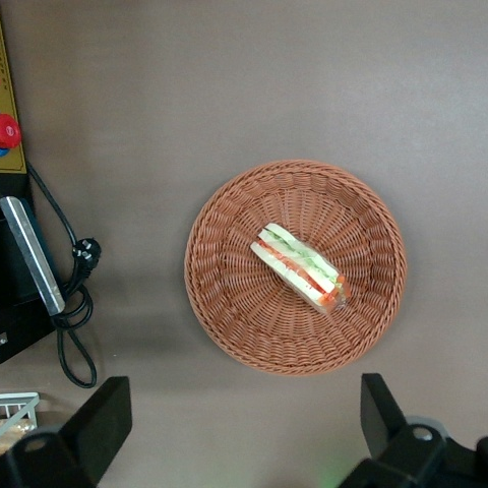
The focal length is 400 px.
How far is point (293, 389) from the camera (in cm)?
61.2
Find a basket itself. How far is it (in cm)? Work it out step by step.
Position in the image: (256, 319)
Opposite edges: (185, 267), (406, 267)
Size in the image = 406 − 185 = 221 px
Actual size ≈ 29.2 cm
Distance = focal length × actual size / size in the image = 400 × 29.2 / 221 = 52.9 cm
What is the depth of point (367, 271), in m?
0.57
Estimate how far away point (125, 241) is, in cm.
56.9
